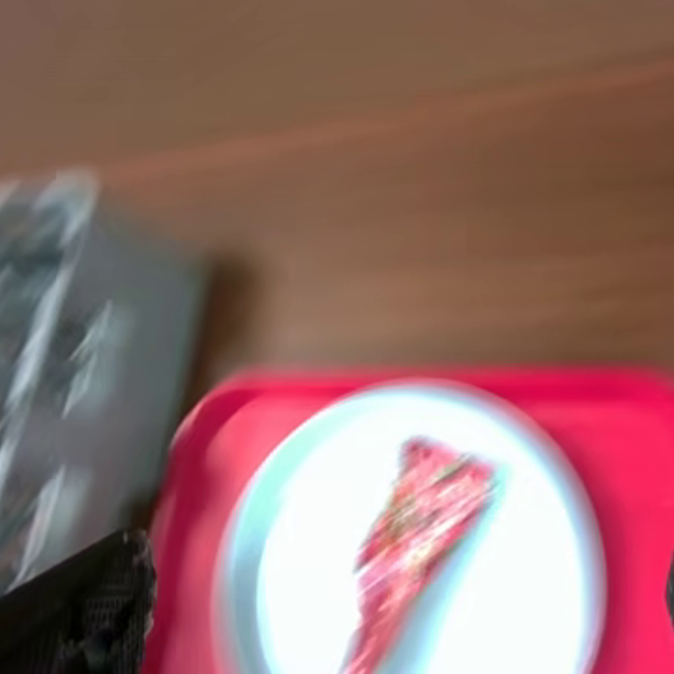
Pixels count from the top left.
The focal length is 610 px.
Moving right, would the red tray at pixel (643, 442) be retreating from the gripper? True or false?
true

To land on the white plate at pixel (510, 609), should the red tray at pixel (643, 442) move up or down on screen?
down

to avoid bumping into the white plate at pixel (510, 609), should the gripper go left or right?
left

